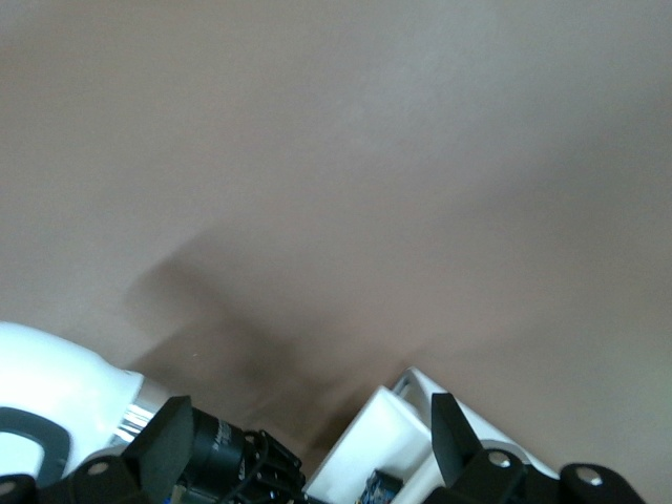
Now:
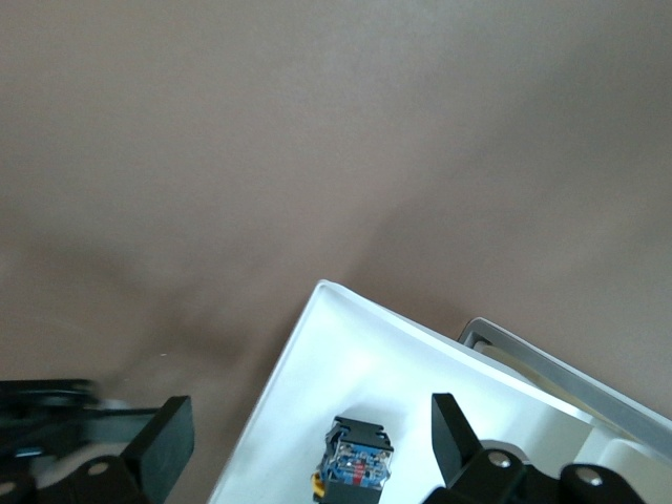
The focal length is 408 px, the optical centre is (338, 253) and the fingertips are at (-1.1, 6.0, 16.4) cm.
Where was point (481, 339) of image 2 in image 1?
[408, 383]
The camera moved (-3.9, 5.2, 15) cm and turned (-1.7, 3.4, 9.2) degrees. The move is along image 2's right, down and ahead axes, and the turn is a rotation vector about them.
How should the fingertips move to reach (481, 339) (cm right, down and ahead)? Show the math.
Match in image 1: (408, 383)
Lens distortion: small
Without the rotation = (408, 383) rotated by (1.7, -3.4, -9.2) degrees = (401, 358)
Shift in x = 401 - 481 = -80 px
Pixels from centre = 401 - 338 = 63 px
Depth = (focal length * move right - pixels from centre * move ahead) / shift = (408 * (-3.9) - 63 * 15) / (-80) = (-1591.2 - 945) / (-80) = -2536.2 / (-80) = 31.7 cm
Right of the camera = (x - centre x) * depth / focal length = (481 - 338) * 31.7 / 408 = 11.1 cm
Down from the camera = (y - centre y) * depth / focal length = (339 - 253) * 31.7 / 408 = 6.7 cm
Offset = (right, down, depth) - fingertips = (11.1, 6.7, 31.7) - (-1.1, 6.0, 16.4) = (12.2, 0.7, 15.3) cm
If I closed now, would that point be between the fingertips? no
